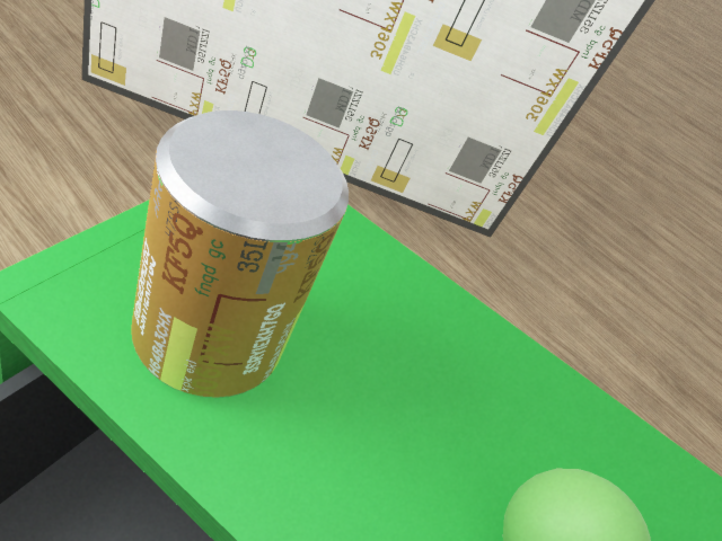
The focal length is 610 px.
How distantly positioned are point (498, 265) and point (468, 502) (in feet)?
2.443

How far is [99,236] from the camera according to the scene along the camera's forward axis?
315mm

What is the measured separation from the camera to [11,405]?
29.3 centimetres

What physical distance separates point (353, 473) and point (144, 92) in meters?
0.626

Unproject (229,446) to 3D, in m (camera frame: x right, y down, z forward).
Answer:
(-0.058, 0.077, 0.262)

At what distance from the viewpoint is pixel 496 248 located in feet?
3.392

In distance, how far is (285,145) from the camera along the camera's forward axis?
238mm

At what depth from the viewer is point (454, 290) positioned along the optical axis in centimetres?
38.8

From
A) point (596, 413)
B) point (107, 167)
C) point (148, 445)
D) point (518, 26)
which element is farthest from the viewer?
point (107, 167)

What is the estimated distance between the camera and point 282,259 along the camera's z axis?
21.3 cm

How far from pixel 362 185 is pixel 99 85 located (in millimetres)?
358

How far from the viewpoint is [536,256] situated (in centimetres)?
105.8

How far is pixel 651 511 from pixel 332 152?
0.551 metres

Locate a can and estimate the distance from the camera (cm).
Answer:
(231,248), 20.5 cm

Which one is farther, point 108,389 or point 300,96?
point 300,96

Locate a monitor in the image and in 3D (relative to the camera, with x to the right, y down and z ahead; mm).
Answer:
[377,81], at (18, -216, 695)

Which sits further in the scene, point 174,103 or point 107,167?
point 107,167

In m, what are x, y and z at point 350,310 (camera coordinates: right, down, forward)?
(-0.006, 0.023, 0.344)

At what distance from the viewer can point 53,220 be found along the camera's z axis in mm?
740
